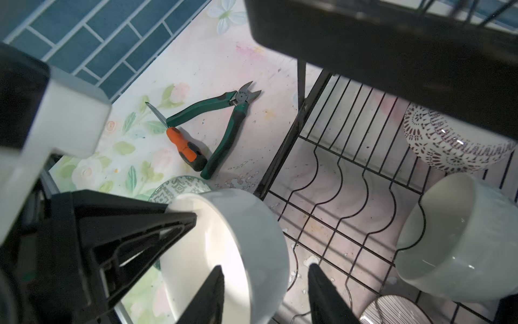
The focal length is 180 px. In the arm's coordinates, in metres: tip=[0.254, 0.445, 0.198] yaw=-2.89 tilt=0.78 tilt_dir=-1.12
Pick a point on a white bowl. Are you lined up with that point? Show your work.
White bowl: at (456, 146)
Where the gripper would land if lowered straight down: (268, 265)
Error right in the picture ~ 0.198 m
Error up in the picture ~ 0.102 m
Picture right, in the arm's axes = (cos(yaw), sin(yaw)) = (cos(-2.89), sin(-2.89)) = (-0.969, -0.249)
Picture up, in the arm's axes = (-sin(yaw), cos(yaw)) = (0.249, -0.969)
Move = error right * picture right + error up * picture up = 0.198 * (-0.969, -0.249) + 0.102 * (0.249, -0.969) = (-0.166, -0.148) m
Goal = tip + move = (0.254, 0.445) + (-0.166, -0.148) = (0.088, 0.297) m
Distance to move = sqrt((-0.166)**2 + (-0.148)**2) = 0.222 m
Lined up (within 0.02 m)? 0.222 >= 0.02, so no
